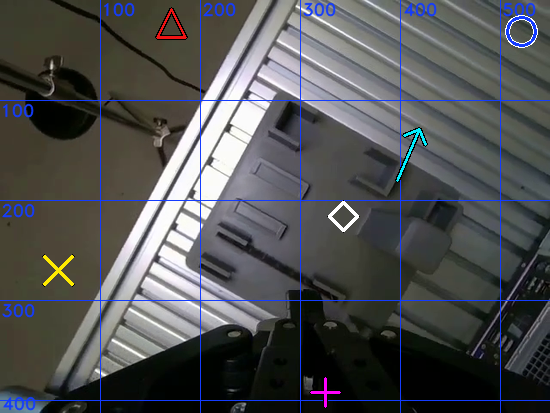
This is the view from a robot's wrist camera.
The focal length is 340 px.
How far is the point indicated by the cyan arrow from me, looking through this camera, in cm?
35.0 centimeters
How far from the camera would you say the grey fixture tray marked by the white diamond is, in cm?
34.9 centimeters
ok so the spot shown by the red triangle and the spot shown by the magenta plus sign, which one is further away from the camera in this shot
the spot shown by the red triangle
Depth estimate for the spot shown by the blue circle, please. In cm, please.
34.1 centimeters
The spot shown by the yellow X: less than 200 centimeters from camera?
yes
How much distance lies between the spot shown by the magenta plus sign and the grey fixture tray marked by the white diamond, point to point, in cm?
26.8 centimeters
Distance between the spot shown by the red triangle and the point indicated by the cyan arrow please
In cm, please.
106.5 centimeters
